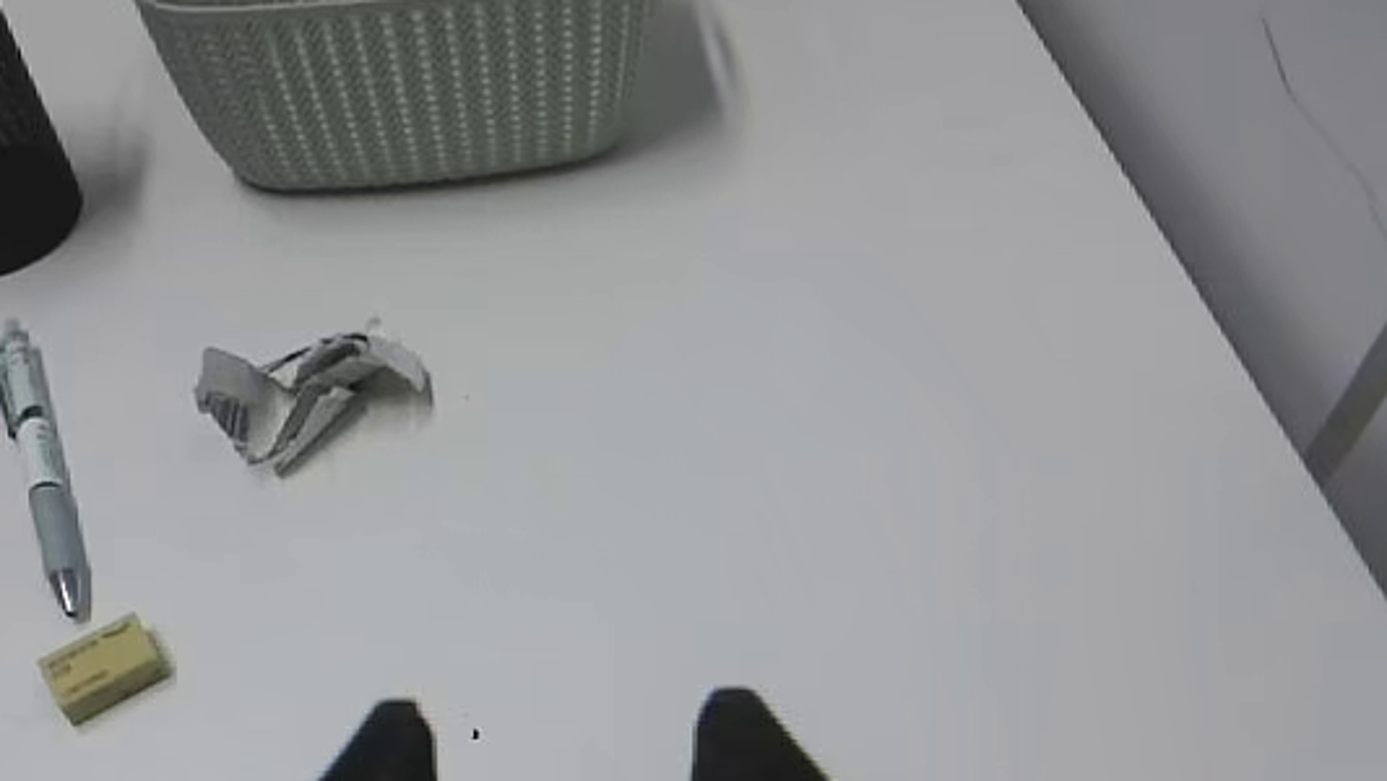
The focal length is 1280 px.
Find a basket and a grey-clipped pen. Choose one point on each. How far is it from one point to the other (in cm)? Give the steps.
Basket: pixel (326, 71), depth ≈ 46.9 cm
Grey-clipped pen: pixel (19, 378), depth ≈ 46.2 cm
Gap across the image ≈ 15.7 cm
Depth gap = 46.9 − 46.2 = 0.7 cm
Straight-line distance = √(gap across the image² + depth gap²) = √(15.7² + 0.7²) = 15.7 cm
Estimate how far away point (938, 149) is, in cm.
52.1
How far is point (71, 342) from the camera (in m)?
0.48
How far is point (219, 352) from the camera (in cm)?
42.6
